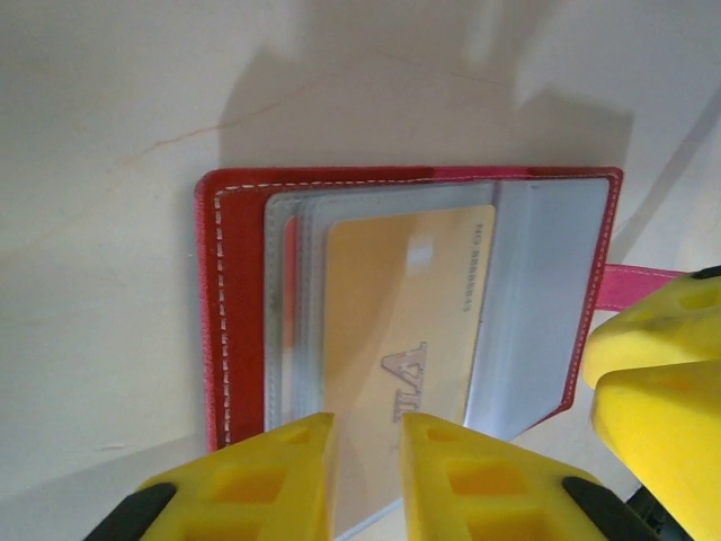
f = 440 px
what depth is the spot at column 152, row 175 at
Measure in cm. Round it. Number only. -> 8
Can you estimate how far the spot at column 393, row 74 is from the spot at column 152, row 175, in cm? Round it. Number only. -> 6
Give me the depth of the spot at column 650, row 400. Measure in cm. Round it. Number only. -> 8
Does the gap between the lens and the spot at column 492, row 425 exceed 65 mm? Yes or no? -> yes
